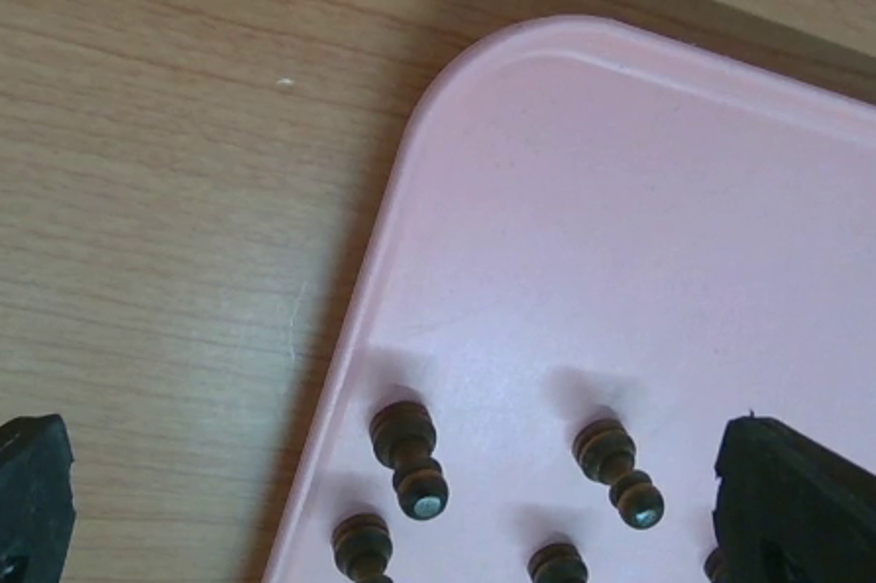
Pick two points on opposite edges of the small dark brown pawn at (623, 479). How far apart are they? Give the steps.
Physical size: about 2.8 cm
Endpoints: (589, 427), (653, 523)
Size in pixels = sqrt((653 - 589)^2 + (523 - 427)^2) = 115 px
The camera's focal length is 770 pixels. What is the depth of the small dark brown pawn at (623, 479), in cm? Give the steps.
Depth = focal length * physical size / size in pixels = 770 * 2.8 / 115 = 18.7 cm
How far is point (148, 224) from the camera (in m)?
0.162
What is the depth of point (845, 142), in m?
0.186
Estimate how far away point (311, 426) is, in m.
0.189
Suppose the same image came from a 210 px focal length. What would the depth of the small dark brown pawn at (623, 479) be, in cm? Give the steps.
Depth = focal length * physical size / size in pixels = 210 * 2.8 / 115 = 5.1 cm
